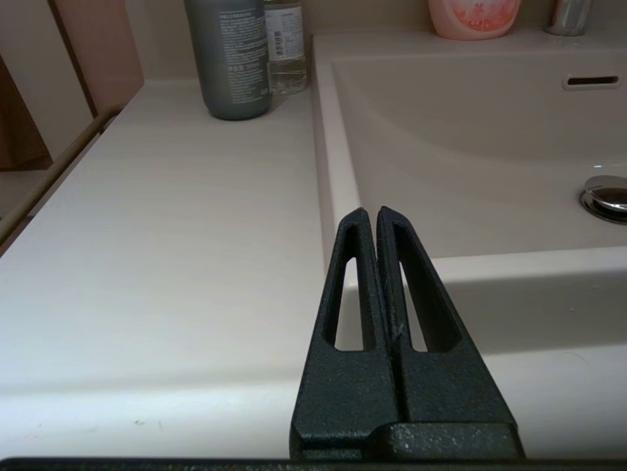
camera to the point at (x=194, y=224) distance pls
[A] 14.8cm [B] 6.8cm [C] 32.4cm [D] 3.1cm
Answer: C
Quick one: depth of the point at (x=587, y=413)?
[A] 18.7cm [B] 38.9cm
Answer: A
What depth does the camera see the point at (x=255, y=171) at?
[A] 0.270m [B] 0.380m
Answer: B
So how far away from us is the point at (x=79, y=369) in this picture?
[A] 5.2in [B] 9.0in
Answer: B
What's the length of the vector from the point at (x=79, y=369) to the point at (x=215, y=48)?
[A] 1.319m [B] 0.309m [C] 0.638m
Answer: B
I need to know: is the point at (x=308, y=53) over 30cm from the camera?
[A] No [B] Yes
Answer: B
